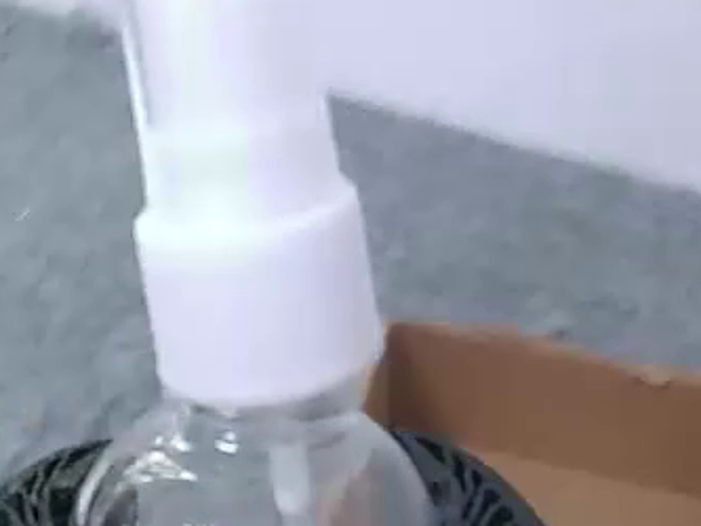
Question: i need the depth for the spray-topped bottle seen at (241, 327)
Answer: roughly 9.1 cm

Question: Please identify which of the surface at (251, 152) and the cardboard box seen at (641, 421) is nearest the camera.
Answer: the surface at (251, 152)

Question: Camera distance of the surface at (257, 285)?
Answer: roughly 9.0 cm

